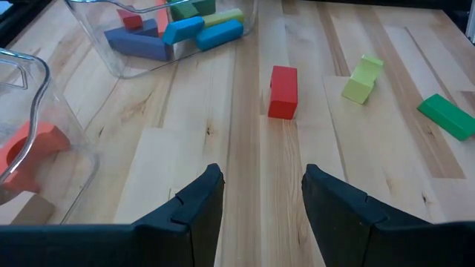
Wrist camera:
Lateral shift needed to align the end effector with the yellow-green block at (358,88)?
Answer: 14 centimetres to the right
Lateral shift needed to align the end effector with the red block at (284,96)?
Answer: 4 centimetres to the right
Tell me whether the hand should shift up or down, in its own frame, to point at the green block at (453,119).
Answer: down
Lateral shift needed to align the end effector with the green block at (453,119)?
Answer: 24 centimetres to the right
